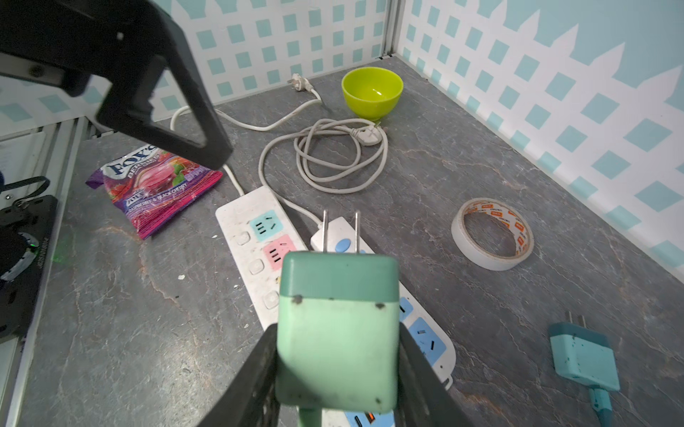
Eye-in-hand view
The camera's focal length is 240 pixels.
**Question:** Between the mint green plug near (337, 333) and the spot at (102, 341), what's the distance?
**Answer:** 32.6 cm or so.

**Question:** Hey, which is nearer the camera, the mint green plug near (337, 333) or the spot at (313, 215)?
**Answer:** The closer one is the mint green plug near (337, 333).

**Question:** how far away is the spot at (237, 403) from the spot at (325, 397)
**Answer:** 3.0 cm

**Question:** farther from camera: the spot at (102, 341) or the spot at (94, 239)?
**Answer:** The spot at (94, 239) is further away.

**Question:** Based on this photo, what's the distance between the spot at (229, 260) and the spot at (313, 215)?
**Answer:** Somewhere around 12.3 cm.

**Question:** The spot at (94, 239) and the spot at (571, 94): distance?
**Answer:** Around 72.1 cm.

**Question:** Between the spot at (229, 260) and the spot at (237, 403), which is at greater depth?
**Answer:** The spot at (229, 260) lies farther out.

